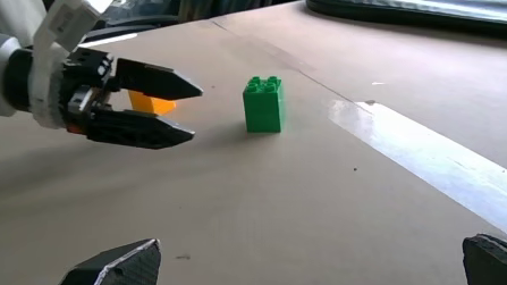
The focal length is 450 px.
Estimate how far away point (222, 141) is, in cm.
38.6
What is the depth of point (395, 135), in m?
0.363
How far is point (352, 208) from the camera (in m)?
0.292
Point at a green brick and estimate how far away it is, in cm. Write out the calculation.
Location: (264, 110)
Opposite edges: (262, 80), (266, 132)
Size in pixels = √((266 − 262)² + (132 − 80)²) = 52 px
Actual size ≈ 4.4 cm
Distance = focal length × actual size ÷ size in pixels = 450 × 4.4 ÷ 52 = 38.1 cm
